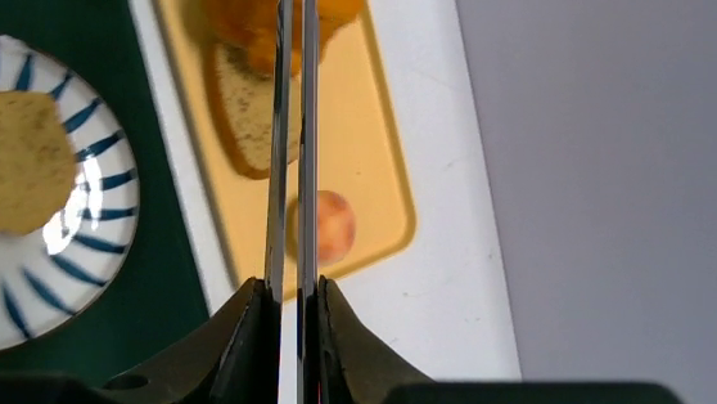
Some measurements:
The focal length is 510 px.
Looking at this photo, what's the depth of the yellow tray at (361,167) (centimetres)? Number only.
51.4
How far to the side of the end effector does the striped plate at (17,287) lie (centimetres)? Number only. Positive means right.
-18.7
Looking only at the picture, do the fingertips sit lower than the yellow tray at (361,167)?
yes
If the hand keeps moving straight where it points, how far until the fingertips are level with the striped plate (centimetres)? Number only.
9.5
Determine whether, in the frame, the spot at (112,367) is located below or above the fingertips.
below
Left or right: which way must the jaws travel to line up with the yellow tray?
right
